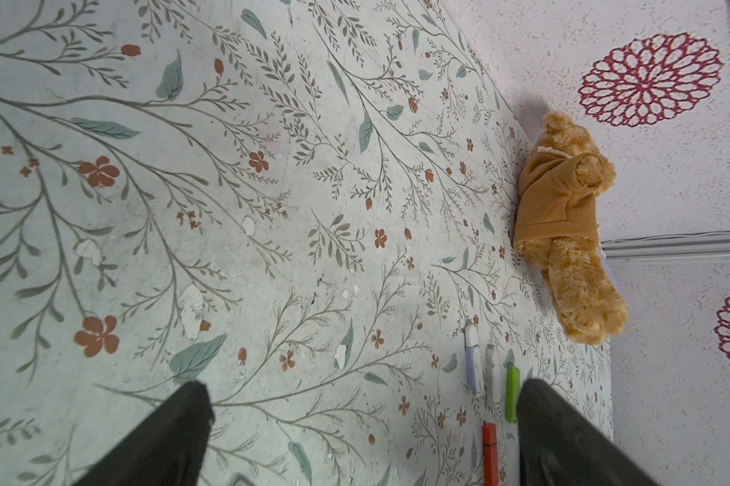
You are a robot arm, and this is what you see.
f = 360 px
<question>How far do I shift left or right to line up with the orange drive located at 490,454 (millimeters)?</question>
<answer>My estimate is 127 millimeters right.</answer>
<question>How far do I shift left or right to line up with the blue drive located at 472,369 (millimeters)?</question>
<answer>My estimate is 107 millimeters right.</answer>
<question>Along the approach direction, how far must the gripper still advance to reach the orange drive located at 490,454 (millimeters)?</question>
<answer>I'd say 164 millimeters.</answer>
<question>State the up/down offset of the orange drive located at 490,454 from the gripper's pointing line in the gripper's frame. (in millimeters)</question>
<answer>Estimate: 320 millimeters down.</answer>
<question>If I'm looking through this camera, how far away is the blue drive located at 472,369 (millimeters)?</question>
<answer>The blue drive located at 472,369 sits about 385 millimeters away.</answer>
